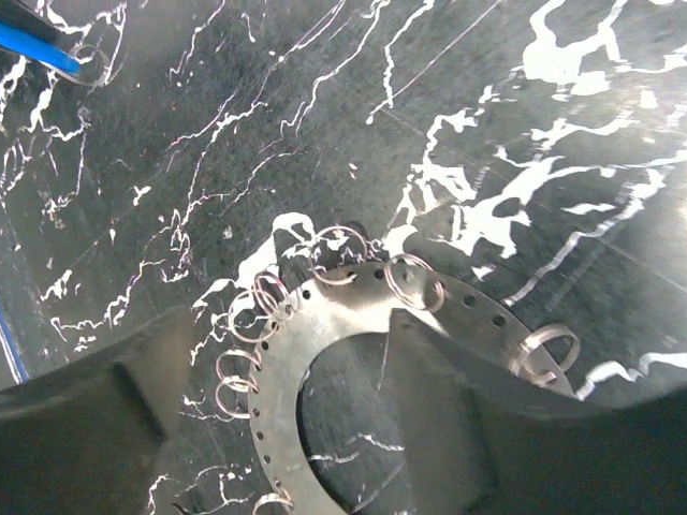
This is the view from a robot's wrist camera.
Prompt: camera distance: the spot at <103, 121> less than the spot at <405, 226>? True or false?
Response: false

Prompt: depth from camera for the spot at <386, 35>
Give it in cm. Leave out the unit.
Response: 16.5

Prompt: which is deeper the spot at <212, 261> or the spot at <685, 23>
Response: spot at <212, 261>

